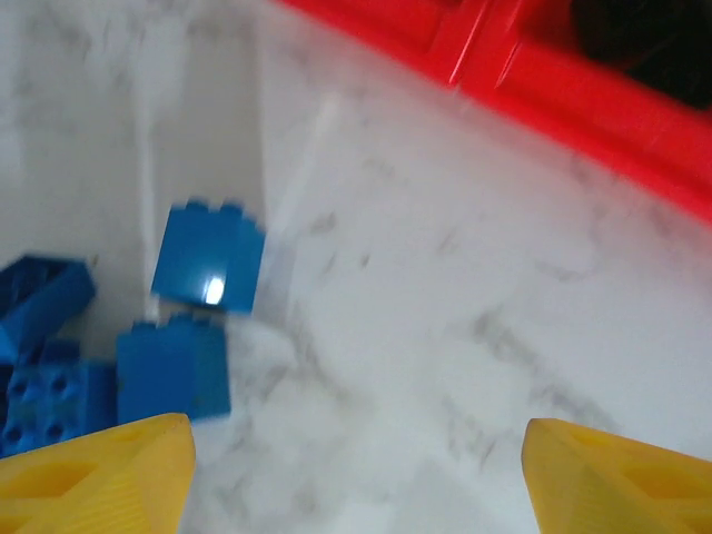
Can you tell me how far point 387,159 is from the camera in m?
0.208

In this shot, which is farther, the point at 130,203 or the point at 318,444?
the point at 130,203

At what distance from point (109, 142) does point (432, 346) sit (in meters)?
0.197

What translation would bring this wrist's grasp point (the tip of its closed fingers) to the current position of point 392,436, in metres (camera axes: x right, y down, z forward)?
(0.014, 0.032, 0.086)

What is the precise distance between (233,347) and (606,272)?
0.542 feet

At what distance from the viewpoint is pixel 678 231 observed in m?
0.183

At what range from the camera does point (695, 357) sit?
0.171 meters

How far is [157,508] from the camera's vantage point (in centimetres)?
7.8

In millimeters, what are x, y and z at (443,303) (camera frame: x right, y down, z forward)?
(38, 14, 189)

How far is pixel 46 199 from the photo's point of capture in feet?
0.749

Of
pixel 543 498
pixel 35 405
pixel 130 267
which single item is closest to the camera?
pixel 543 498

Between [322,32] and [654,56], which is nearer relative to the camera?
[654,56]

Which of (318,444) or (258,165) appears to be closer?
(318,444)

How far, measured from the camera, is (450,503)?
171mm

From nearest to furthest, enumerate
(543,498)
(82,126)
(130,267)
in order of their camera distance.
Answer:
(543,498) → (130,267) → (82,126)

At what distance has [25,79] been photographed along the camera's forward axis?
0.250 meters

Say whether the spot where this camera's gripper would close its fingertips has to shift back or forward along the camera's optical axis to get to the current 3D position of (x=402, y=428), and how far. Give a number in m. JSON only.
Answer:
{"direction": "forward", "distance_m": 0.086}

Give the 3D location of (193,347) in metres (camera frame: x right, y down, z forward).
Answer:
(-0.062, 0.029, 0.167)

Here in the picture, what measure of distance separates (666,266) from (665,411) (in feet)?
0.192

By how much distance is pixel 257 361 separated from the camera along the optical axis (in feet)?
0.636

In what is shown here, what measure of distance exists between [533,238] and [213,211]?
0.137 meters

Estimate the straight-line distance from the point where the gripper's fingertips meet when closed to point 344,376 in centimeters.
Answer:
9.5

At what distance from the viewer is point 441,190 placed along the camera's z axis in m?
0.201

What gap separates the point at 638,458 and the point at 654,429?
0.123 m

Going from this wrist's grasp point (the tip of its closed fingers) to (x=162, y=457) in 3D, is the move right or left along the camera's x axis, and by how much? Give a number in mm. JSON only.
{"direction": "left", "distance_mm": 36}

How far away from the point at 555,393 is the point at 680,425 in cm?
4.6

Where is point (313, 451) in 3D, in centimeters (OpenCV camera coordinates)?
(-1.8, 7.5, 18.2)
